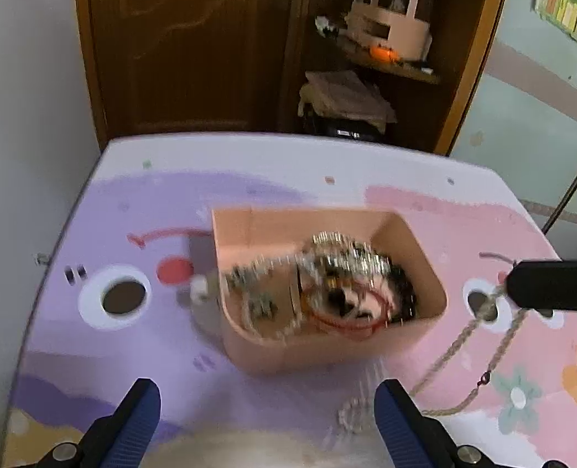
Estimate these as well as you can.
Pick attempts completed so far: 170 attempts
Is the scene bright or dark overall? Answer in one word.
Bright

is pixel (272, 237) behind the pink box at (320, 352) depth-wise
yes

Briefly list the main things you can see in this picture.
Pink box, beaded jewellery, printed tabletop, black gripper parts

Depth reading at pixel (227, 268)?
approximately 28.9 centimeters

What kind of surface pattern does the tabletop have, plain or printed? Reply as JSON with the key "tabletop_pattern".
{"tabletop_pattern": "printed"}

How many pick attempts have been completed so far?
So far, 170 attempts have been completed.

